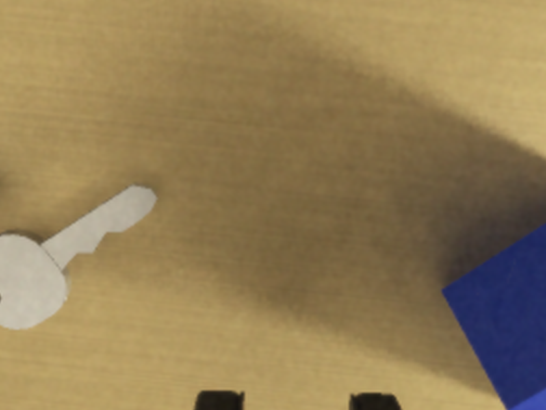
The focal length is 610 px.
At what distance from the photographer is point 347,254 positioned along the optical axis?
0.145m

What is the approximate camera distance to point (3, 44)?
12.8 cm

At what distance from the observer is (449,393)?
0.159 m

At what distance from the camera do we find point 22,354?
15.5 centimetres

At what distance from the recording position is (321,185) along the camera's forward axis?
0.139 meters

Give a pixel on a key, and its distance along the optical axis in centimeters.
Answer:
(42, 261), 14.2 centimeters
